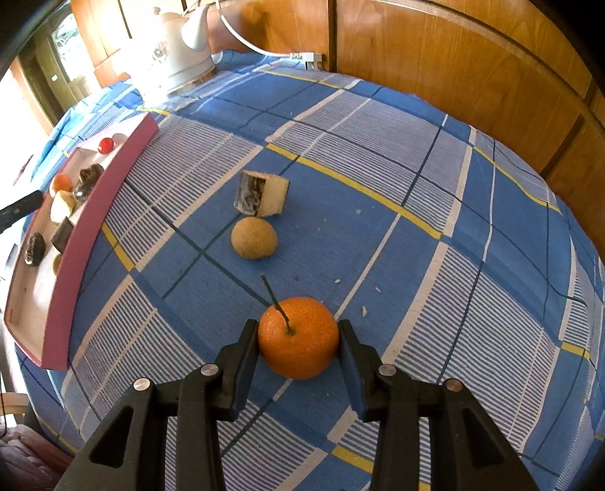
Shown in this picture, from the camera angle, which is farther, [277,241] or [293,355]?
[277,241]

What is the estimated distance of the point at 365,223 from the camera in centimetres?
15.5

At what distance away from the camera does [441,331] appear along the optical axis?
0.398ft

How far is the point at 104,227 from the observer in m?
0.164

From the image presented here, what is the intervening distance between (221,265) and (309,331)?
0.078 meters

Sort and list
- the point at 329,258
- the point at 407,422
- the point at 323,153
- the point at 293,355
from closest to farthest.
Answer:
the point at 407,422, the point at 293,355, the point at 329,258, the point at 323,153

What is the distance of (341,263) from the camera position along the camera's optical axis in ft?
0.472

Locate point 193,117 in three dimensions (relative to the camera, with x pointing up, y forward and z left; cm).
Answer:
(17.9, 22.2, 12.8)

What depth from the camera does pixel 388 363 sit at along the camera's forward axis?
0.117 m

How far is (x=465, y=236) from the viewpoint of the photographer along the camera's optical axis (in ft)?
0.478

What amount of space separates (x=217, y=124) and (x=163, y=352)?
0.744 ft

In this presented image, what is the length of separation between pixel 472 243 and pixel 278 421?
0.183 metres

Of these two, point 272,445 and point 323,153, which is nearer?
point 272,445

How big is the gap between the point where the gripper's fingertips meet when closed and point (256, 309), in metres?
0.027

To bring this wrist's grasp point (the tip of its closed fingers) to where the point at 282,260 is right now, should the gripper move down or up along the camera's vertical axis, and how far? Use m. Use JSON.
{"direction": "up", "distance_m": 0.039}

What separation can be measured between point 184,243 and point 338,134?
167mm

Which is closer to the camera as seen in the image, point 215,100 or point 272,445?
point 272,445

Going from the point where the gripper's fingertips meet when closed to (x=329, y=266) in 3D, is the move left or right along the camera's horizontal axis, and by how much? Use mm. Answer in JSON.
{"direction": "right", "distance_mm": 19}

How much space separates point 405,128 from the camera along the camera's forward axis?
19.8cm

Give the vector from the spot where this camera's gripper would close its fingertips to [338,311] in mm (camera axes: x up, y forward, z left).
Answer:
(9, 3, -23)

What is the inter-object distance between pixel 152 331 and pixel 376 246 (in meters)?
0.160

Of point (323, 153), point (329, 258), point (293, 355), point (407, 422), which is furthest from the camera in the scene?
point (323, 153)

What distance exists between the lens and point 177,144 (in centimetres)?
20.2

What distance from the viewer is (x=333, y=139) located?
0.191 metres

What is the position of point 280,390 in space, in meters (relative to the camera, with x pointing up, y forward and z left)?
(-0.070, 0.114, 0.009)

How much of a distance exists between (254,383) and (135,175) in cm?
22.9

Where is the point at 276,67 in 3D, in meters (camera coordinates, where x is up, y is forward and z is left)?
(0.326, 0.282, 0.036)
